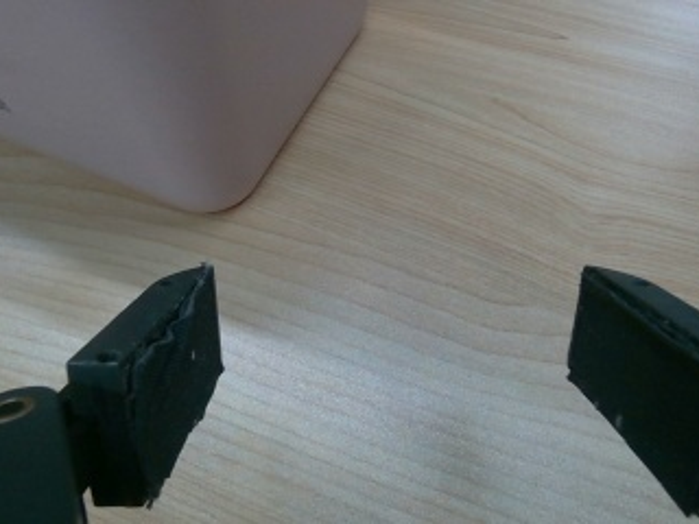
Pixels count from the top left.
Query: Give me the range from the camera to the point at (680, 389).
(A) 3 inches (B) 10 inches (C) 20 inches (D) 5 inches
Result: A
Query: Please compare the point at (501, 99) and the point at (652, 306) and say which is nearer to the camera.
(A) the point at (652, 306) (B) the point at (501, 99)
Result: A
Query: What is the distance between the camera and the point at (357, 64)?
(A) 13 inches (B) 9 inches (C) 6 inches (D) 20 inches
Result: B
Query: Tell me the distance from the camera to the point at (42, 197).
(A) 3 inches (B) 2 inches (C) 7 inches
Result: C
Query: How much distance separates the camera from the point at (324, 103)?
(A) 8 inches (B) 12 inches
Result: A
Query: Is the point at (660, 40) more distant from the camera than 6 inches?
(A) Yes (B) No
Result: A
